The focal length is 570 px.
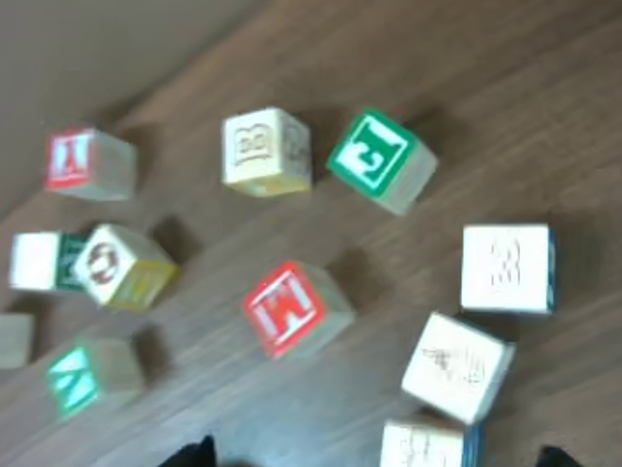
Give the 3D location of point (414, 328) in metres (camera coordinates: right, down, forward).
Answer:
(0.045, 0.041, 0.242)

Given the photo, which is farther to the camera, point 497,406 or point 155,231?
point 155,231

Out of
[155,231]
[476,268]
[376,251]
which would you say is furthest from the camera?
[155,231]

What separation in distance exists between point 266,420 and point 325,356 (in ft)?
0.140

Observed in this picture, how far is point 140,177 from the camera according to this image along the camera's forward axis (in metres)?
0.334

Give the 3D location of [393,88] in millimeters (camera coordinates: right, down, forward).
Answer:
(39, -67, 267)

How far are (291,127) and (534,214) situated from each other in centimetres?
11.6

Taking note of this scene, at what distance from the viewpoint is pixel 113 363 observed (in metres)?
0.298

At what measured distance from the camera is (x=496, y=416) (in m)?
0.219

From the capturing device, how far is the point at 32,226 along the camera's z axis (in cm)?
37.0

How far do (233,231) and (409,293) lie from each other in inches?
3.94

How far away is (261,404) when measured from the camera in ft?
0.893

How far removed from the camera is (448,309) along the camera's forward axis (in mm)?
237

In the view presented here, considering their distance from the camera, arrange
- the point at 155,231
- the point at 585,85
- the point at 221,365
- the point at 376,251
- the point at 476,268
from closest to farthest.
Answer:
the point at 476,268, the point at 585,85, the point at 376,251, the point at 221,365, the point at 155,231

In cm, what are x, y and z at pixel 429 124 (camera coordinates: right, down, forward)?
(5.4, -4.9, 25.6)

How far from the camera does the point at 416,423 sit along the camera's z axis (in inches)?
8.37

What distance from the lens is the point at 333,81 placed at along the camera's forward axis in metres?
0.284

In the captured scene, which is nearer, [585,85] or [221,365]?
[585,85]

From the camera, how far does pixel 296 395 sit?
26.4 centimetres

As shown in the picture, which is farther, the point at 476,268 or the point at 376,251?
the point at 376,251

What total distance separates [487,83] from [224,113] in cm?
13.9

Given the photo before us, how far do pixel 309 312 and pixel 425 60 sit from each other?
0.416 feet
